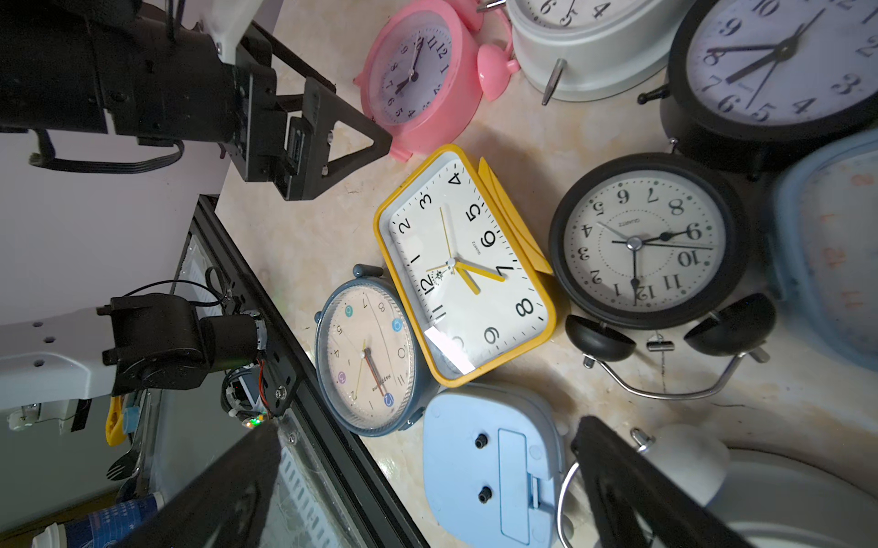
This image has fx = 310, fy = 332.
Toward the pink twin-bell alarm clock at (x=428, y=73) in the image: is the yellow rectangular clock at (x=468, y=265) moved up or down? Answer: up
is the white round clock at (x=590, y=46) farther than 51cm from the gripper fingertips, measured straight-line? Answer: no
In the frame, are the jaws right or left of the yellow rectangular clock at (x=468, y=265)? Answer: left
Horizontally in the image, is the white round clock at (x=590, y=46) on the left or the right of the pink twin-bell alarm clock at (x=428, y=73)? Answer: right
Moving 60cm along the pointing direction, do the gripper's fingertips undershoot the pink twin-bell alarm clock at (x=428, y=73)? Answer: no
